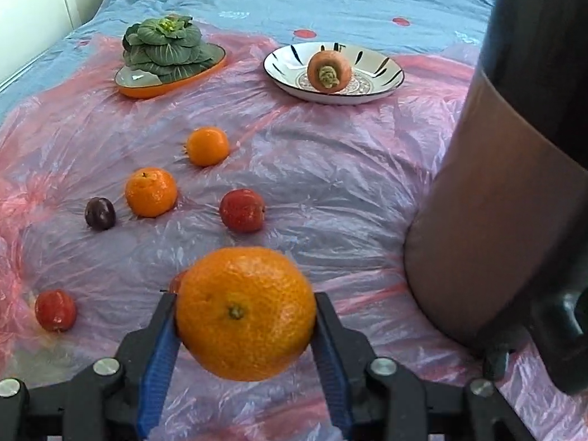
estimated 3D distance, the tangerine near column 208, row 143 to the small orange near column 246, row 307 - 9.9 inches
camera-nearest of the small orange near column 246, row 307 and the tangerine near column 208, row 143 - the small orange
